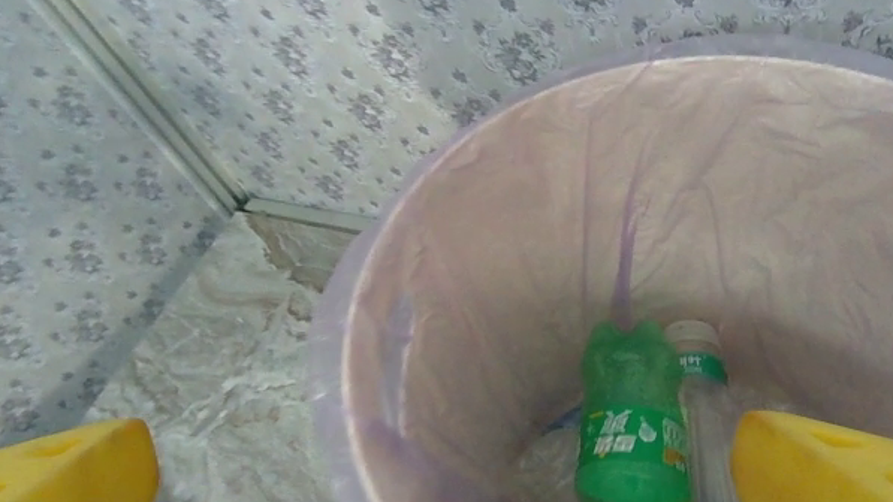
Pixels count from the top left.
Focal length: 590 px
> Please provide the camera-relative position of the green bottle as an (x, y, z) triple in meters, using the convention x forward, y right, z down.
(0.299, 0.101, 0.139)
